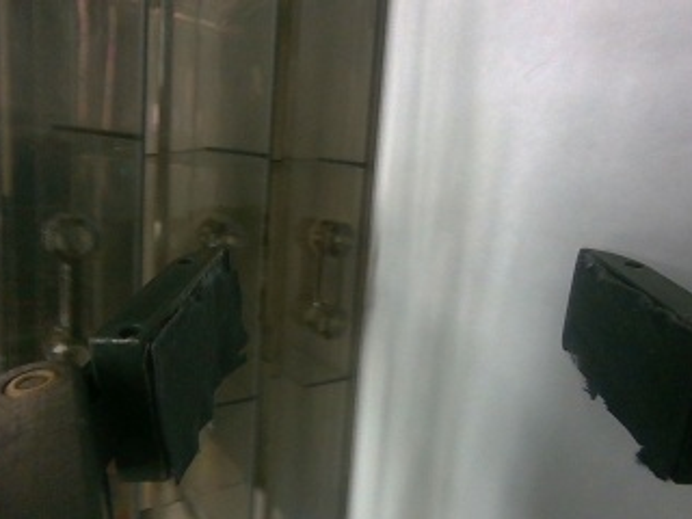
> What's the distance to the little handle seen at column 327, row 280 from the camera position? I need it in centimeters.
14.6
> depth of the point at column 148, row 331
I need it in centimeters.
6.5
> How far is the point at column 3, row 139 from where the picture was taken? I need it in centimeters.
9.6
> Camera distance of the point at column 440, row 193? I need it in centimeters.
12.8
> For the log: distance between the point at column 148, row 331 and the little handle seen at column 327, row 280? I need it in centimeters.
8.4
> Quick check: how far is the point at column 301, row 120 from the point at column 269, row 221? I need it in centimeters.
3.0
